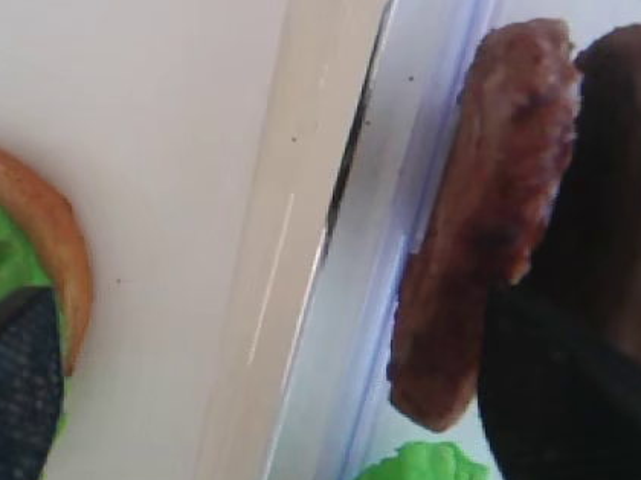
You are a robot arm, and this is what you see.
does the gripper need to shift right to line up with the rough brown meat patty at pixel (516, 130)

Yes.

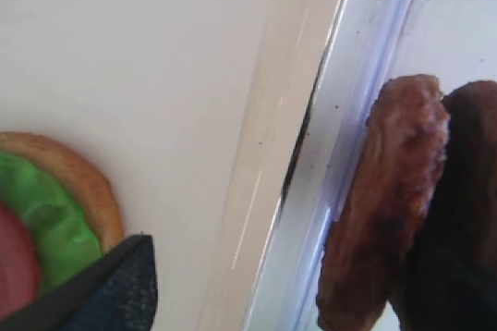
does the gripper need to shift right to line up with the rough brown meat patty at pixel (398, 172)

Yes.

